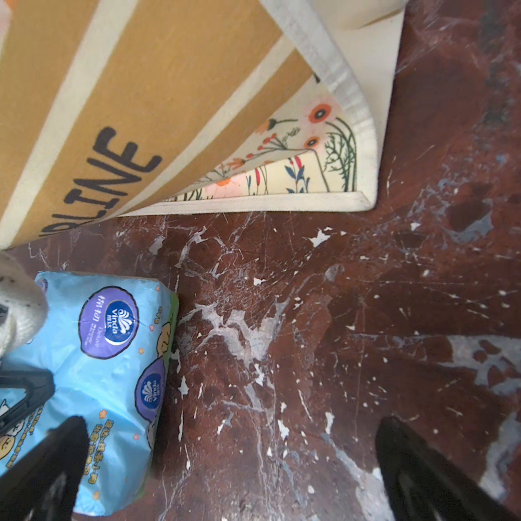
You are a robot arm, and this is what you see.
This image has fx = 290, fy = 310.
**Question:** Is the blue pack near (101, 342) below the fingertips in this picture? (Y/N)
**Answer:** N

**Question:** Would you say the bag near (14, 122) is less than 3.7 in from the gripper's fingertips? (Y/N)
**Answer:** N

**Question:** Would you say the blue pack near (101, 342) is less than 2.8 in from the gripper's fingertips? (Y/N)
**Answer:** N

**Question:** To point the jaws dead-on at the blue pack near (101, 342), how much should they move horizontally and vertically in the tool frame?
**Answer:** 3.4 in to the left, 1.8 in down

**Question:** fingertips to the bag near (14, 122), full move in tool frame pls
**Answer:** 3.2 in to the left, 3.3 in up, 2.3 in forward

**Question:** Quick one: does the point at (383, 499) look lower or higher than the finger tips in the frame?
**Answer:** lower

